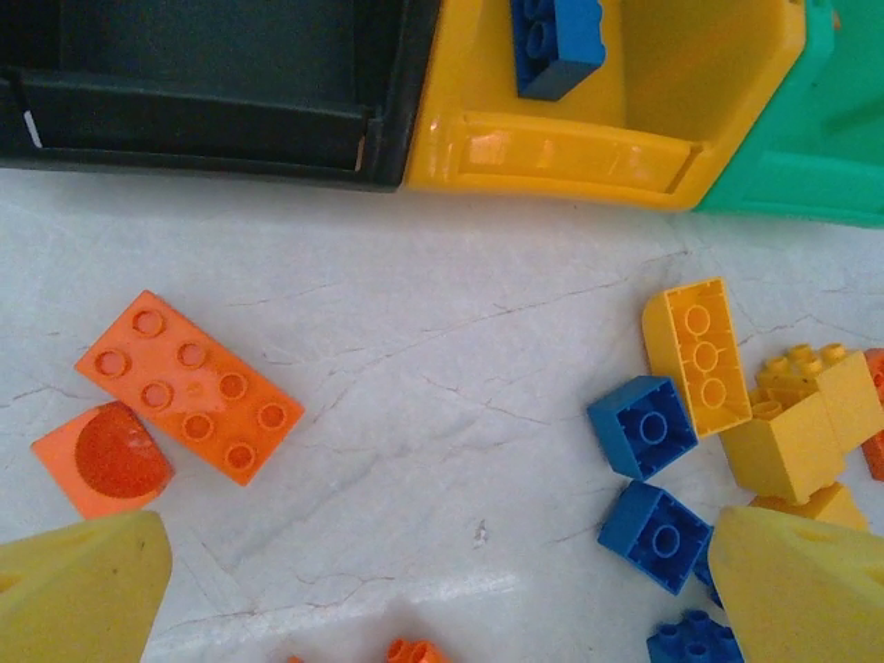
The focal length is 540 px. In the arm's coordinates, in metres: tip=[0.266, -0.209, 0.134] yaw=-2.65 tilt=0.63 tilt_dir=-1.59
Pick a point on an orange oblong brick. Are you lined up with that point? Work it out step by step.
Orange oblong brick: pixel (187, 388)
Going straight down, the gripper lands at: (332, 454)
Offset right in the image ≈ -0.048 m
Offset up in the image ≈ 0.025 m
Image right, in the arm's axes = (cos(yaw), sin(yaw)) = (cos(-2.65), sin(-2.65)) = (-0.882, -0.472)
Image up, in the arm's axes = (-sin(yaw), cos(yaw)) = (0.472, -0.882)
Move = offset right × image right + offset up × image up = -0.048 × (-0.882, -0.472) + 0.025 × (0.472, -0.882) = (0.054, 0.001) m
Target = tip + move = (0.266, -0.209) + (0.054, 0.001) = (0.320, -0.208) m
Length of the move = √(0.054² + 0.001²) = 0.054 m
Lined up (within 0.02 m)? 0.054 ≥ 0.02, so no
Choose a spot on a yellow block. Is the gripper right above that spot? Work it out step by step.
Yellow block: pixel (804, 433)
Going straight down, the gripper lands at: (332, 454)
Offset right in the image ≈ 0.195 m
Offset up in the image ≈ 0.002 m
Image right, in the arm's axes = (cos(yaw), sin(yaw)) = (cos(-2.65), sin(-2.65)) = (-0.882, -0.472)
Image up, in the arm's axes = (-sin(yaw), cos(yaw)) = (0.472, -0.882)
Move = offset right × image right + offset up × image up = 0.195 × (-0.882, -0.472) + 0.002 × (0.472, -0.882) = (-0.171, -0.094) m
Target = tip + move = (0.266, -0.209) + (-0.171, -0.094) = (0.095, -0.303) m
Length of the move = √((-0.171)² + (-0.094)²) = 0.195 m
Lined up (within 0.02 m)? 0.195 ≥ 0.02, so no
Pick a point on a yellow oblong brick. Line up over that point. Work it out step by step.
Yellow oblong brick: pixel (698, 352)
Going straight down, the gripper lands at: (332, 454)
Offset right in the image ≈ 0.154 m
Offset up in the image ≈ 0.036 m
Image right, in the arm's axes = (cos(yaw), sin(yaw)) = (cos(-2.65), sin(-2.65)) = (-0.882, -0.472)
Image up, in the arm's axes = (-sin(yaw), cos(yaw)) = (0.472, -0.882)
Move = offset right × image right + offset up × image up = 0.154 × (-0.882, -0.472) + 0.036 × (0.472, -0.882) = (-0.119, -0.104) m
Target = tip + move = (0.266, -0.209) + (-0.119, -0.104) = (0.147, -0.313) m
Length of the move = √((-0.119)² + (-0.104)²) = 0.158 m
Lined up before the move (within 0.02 m)? 0.158 ≥ 0.02, so no
